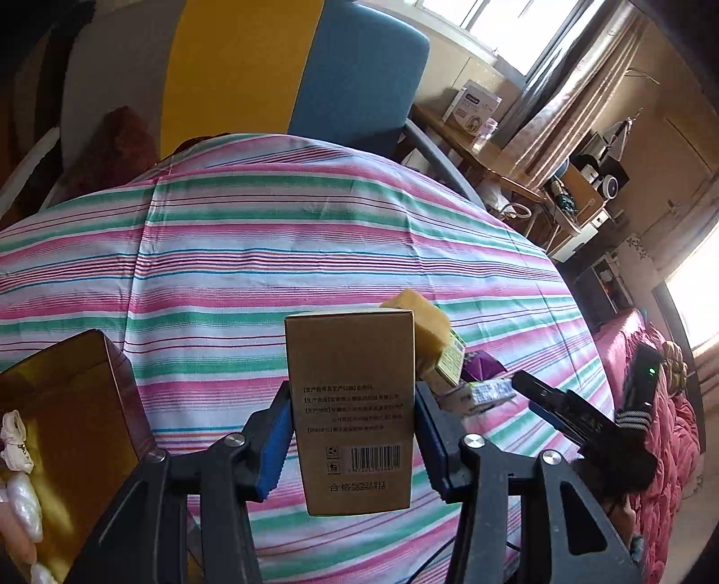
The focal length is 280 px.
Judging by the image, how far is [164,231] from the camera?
0.824ft

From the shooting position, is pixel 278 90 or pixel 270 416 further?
pixel 278 90

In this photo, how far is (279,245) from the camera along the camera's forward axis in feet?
0.98

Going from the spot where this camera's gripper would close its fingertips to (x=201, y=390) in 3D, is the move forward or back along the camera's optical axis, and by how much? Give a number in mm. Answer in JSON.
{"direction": "forward", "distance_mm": 65}

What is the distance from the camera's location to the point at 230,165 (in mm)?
293

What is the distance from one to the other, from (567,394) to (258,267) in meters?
0.31

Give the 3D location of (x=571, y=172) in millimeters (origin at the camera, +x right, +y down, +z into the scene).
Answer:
(1582, -1022, 1334)

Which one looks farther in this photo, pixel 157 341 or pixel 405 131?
pixel 405 131

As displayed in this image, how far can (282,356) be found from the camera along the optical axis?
241 mm

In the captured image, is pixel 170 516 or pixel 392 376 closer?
pixel 170 516

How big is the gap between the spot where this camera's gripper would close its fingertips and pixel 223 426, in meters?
0.13

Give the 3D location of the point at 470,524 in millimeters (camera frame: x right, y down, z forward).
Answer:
(26, 46, 43)

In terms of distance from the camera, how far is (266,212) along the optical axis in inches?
12.07

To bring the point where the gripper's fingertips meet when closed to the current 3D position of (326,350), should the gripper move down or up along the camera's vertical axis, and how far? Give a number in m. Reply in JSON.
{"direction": "up", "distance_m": 0.021}

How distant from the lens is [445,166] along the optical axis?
0.66 m

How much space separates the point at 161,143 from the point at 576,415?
971 millimetres

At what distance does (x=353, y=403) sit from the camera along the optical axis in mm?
101

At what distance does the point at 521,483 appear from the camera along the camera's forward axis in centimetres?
5.9

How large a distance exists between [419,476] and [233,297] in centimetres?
24.9

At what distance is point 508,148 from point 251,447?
5.606ft

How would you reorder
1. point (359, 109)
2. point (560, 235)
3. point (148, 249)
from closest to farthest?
point (148, 249) < point (359, 109) < point (560, 235)

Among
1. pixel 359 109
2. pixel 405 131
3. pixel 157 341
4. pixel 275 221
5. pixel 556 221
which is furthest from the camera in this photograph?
pixel 556 221

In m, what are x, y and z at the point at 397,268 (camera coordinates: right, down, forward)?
(0.058, -0.059, 0.357)

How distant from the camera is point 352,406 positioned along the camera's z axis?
0.10 m

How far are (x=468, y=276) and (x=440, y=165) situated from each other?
444mm

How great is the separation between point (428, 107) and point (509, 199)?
1.849 feet

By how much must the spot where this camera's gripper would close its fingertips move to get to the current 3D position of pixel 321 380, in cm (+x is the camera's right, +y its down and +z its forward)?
(-1.2, -1.0, -2.9)
